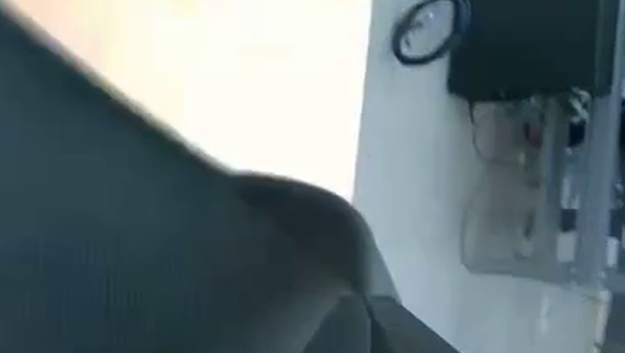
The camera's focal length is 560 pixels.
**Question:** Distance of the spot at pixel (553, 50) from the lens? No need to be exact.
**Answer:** The camera is separated from the spot at pixel (553, 50) by 201 cm.

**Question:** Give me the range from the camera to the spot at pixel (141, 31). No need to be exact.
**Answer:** The spot at pixel (141, 31) sits 15 cm from the camera.

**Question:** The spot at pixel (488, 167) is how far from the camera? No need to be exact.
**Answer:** The spot at pixel (488, 167) is at a depth of 254 cm.

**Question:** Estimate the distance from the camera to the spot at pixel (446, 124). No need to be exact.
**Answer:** The range from the camera to the spot at pixel (446, 124) is 225 cm.

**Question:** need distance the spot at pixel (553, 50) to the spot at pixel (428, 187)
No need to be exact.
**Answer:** The real-world distance between the spot at pixel (553, 50) and the spot at pixel (428, 187) is approximately 66 cm.

